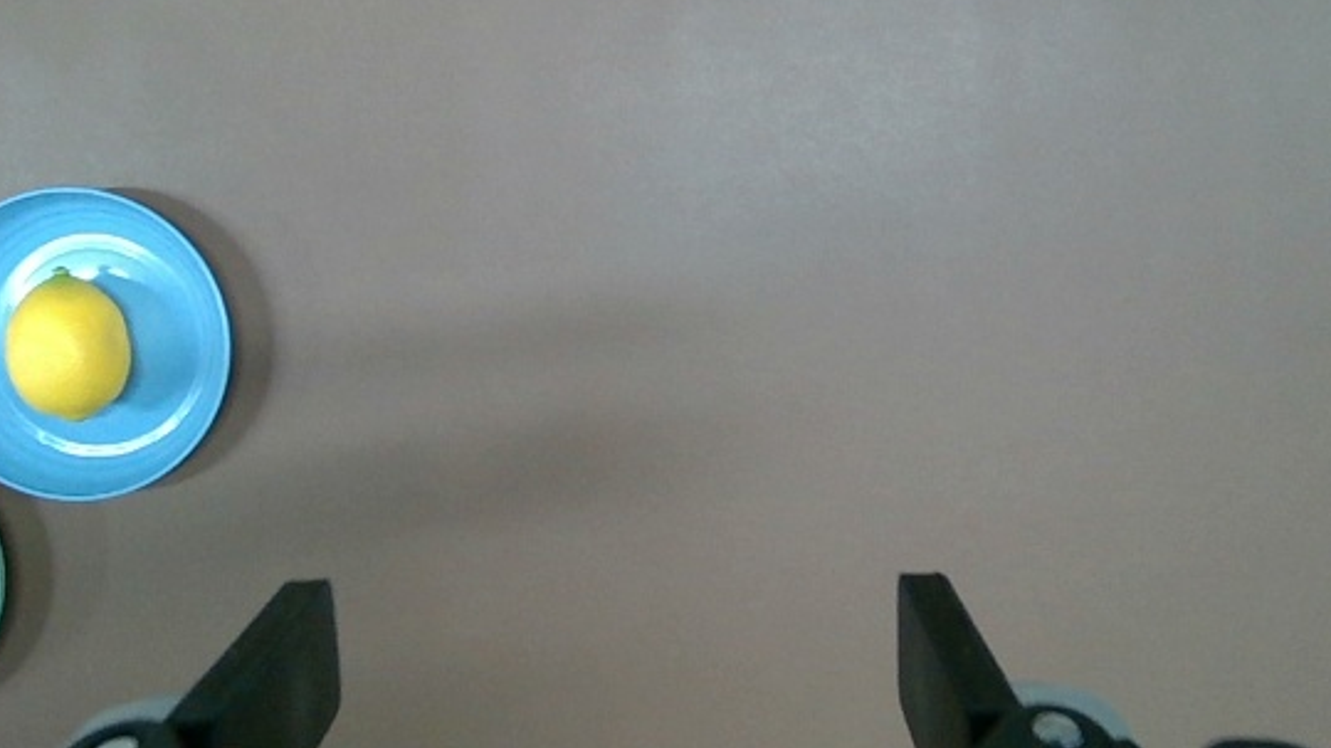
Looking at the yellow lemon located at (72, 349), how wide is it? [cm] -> Looks like 8.0 centimeters.
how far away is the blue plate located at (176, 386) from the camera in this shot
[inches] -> Roughly 24.1 inches.
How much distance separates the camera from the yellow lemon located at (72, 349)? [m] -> The camera is 0.558 meters from the yellow lemon located at (72, 349).
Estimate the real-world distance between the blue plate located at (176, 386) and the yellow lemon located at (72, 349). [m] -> 0.071 meters
